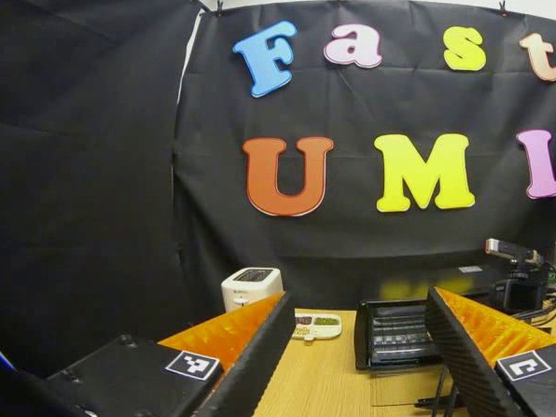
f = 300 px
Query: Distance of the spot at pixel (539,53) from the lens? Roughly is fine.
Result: approximately 27in
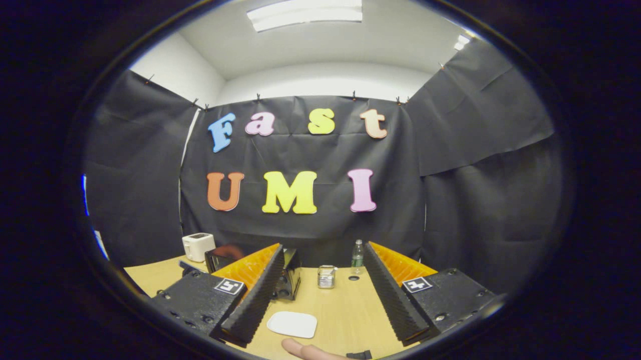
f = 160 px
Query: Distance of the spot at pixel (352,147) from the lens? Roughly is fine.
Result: approximately 43in
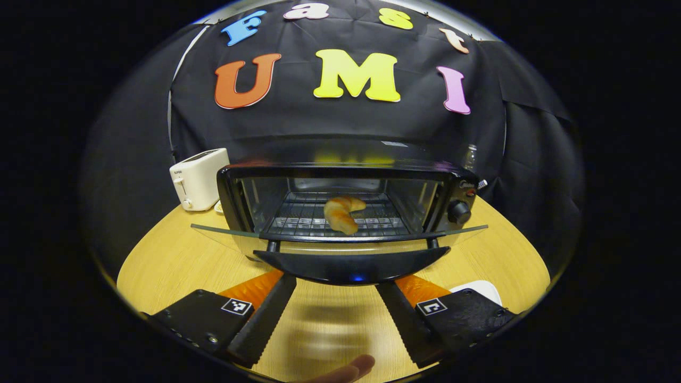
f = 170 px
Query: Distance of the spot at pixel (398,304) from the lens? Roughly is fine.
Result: approximately 3in
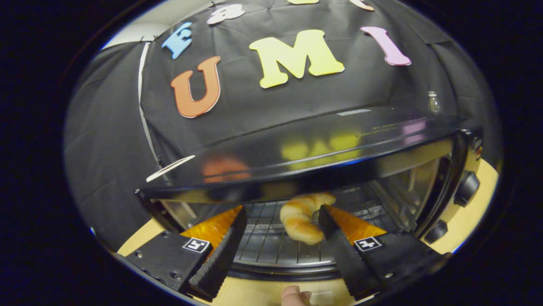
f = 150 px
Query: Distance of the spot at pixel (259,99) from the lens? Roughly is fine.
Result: approximately 21in
